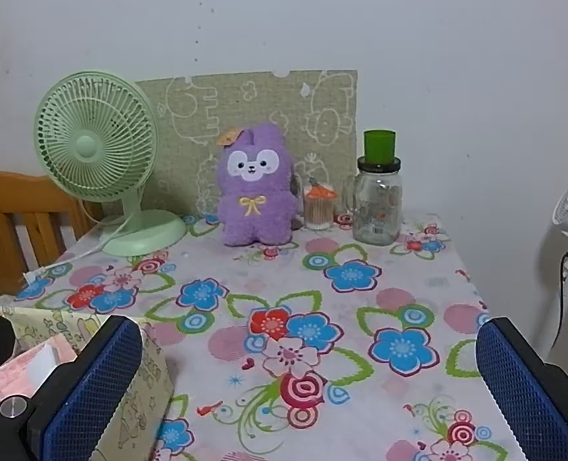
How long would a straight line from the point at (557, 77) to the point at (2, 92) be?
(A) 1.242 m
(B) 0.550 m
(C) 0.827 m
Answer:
(A) 1.242 m
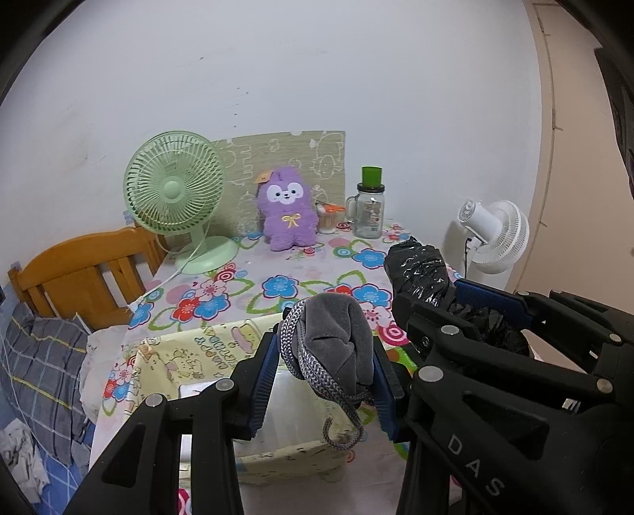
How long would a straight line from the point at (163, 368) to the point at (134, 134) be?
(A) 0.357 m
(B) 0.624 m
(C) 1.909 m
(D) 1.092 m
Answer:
(B) 0.624 m
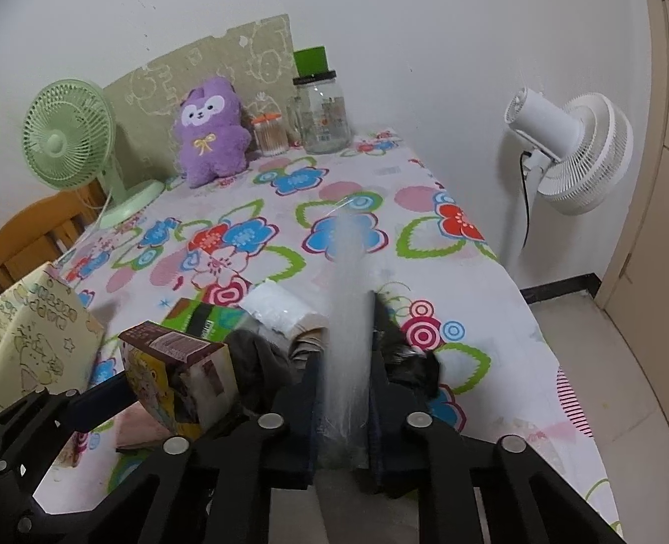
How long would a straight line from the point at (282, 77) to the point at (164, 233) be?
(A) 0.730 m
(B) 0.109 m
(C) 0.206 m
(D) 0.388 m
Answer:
(D) 0.388 m
